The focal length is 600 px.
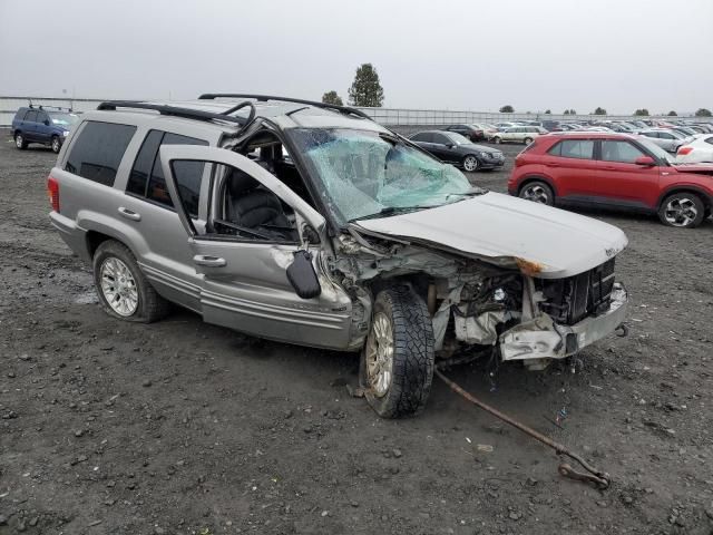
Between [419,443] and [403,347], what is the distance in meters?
0.57

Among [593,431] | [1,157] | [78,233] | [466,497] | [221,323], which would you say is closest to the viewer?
[466,497]

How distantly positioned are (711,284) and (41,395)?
267 inches

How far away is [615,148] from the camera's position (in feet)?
34.7

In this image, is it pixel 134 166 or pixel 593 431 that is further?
pixel 134 166

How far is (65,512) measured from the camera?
285cm

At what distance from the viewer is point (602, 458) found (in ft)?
11.1

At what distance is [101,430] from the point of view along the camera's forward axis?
11.7 ft

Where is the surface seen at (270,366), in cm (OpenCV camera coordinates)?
(-64, 73, 441)

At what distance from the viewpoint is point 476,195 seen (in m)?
4.66

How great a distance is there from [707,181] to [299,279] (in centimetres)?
897

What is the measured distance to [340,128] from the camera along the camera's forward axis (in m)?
4.51

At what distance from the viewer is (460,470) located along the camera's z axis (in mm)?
3234

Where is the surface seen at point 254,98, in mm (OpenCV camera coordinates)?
(-964, -1597, 5664)

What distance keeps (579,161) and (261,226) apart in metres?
8.32

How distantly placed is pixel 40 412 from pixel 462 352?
8.94 ft

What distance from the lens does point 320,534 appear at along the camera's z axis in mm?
2750

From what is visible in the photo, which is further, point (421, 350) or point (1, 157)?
point (1, 157)

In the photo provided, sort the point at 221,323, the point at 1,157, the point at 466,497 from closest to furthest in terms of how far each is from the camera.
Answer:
the point at 466,497, the point at 221,323, the point at 1,157

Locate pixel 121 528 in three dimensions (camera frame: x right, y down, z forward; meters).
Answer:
(-1.08, 1.20, 2.75)

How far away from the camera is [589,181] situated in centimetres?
1072

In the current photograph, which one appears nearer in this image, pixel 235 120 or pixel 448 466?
pixel 448 466

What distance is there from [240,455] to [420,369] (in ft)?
3.68
